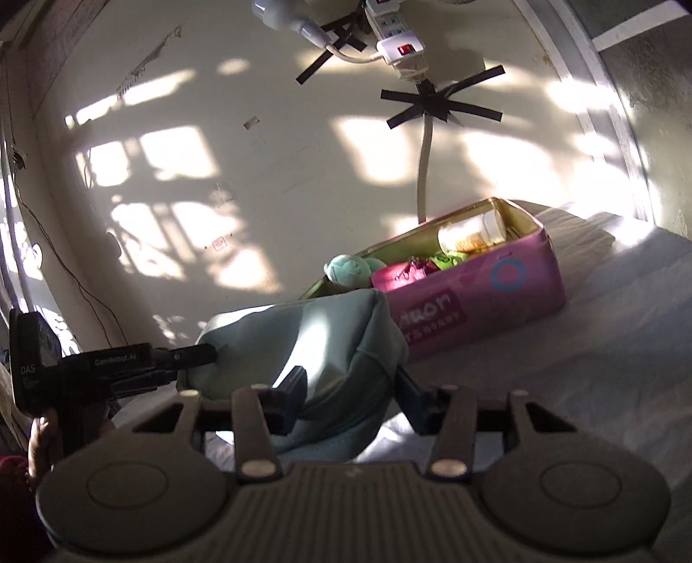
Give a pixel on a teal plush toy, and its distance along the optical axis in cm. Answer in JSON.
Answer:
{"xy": [350, 269], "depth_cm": 47.1}

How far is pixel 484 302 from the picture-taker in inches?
9.97

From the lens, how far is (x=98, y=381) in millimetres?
178

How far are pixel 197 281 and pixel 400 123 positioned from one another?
1.807 feet

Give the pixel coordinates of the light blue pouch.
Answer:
[311, 347]

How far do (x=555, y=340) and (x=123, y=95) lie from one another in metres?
0.95

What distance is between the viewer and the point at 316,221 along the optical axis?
0.58 m

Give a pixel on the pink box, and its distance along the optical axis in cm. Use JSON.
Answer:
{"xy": [488, 299], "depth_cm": 25.2}

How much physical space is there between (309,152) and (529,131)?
15.51 inches

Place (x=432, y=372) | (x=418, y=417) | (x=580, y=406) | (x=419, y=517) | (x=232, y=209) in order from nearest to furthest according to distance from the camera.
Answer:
(x=419, y=517)
(x=418, y=417)
(x=580, y=406)
(x=432, y=372)
(x=232, y=209)

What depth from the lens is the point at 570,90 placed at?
14.81 inches

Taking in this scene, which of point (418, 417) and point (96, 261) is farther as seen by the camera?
point (96, 261)

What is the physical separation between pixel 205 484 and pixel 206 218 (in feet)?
2.21

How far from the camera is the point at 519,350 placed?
224mm

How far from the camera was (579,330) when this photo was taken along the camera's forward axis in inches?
7.91

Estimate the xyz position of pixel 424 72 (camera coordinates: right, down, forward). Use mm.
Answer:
(118, -381, 438)

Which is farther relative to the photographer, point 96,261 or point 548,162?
point 96,261

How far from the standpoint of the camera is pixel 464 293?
10.04 inches

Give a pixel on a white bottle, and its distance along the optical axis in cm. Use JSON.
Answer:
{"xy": [472, 234], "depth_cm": 46.3}

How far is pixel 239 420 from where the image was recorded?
75 millimetres

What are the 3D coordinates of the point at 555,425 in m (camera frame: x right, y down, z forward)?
(0.054, 0.034, 0.070)
